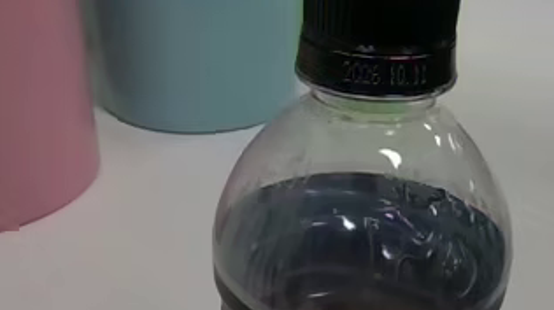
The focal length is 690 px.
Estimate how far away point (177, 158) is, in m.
0.458
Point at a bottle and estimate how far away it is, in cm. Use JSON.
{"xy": [362, 272], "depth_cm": 13.4}
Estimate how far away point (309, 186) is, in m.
0.137
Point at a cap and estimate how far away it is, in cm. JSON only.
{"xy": [363, 23], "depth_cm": 12.2}
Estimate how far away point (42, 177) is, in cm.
38.0
